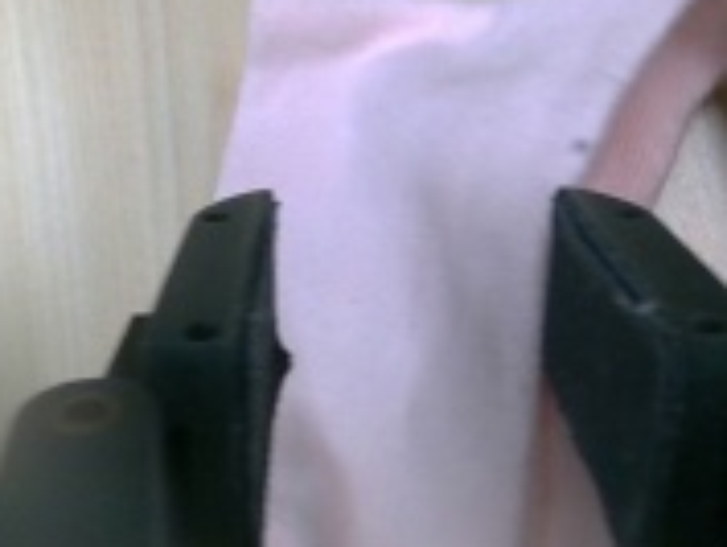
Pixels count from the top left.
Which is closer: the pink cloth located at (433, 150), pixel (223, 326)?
Pixel (223, 326)
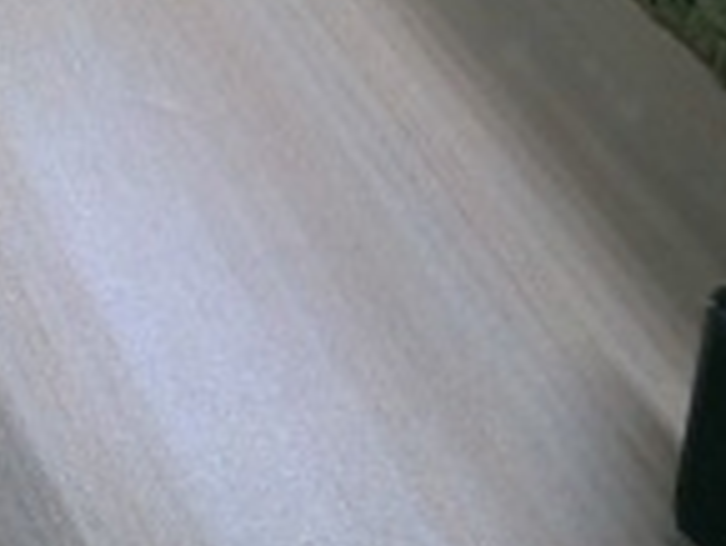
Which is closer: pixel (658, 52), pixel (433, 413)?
Pixel (433, 413)
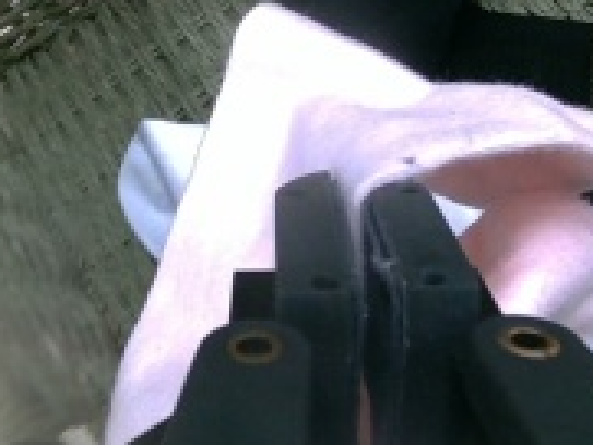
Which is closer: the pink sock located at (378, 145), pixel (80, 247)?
The pink sock located at (378, 145)
